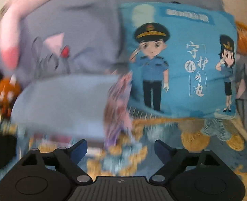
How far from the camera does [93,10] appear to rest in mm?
355

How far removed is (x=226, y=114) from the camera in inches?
11.87

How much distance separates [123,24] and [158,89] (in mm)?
241

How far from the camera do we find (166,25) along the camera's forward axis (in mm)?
291

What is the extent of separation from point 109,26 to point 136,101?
274 millimetres

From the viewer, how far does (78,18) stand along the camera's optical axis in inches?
14.73

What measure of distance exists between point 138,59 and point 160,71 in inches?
2.80

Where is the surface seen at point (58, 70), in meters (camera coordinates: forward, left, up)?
(0.486, 0.278, 0.136)

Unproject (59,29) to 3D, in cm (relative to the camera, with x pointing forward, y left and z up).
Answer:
(40.1, 25.1, 28.8)

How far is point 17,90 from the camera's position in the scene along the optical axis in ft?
1.489

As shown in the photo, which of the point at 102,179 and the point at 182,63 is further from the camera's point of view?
the point at 182,63

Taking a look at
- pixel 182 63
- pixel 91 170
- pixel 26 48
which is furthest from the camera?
pixel 26 48

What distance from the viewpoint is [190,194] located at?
0.038 m

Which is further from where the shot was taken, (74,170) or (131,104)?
(131,104)

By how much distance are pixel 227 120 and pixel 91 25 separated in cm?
56.0

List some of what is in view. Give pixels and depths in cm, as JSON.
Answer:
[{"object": "blue pillow", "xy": [182, 61], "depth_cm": 29.5}]

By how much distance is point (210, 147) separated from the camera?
0.252m

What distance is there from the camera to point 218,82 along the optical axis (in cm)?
29.0
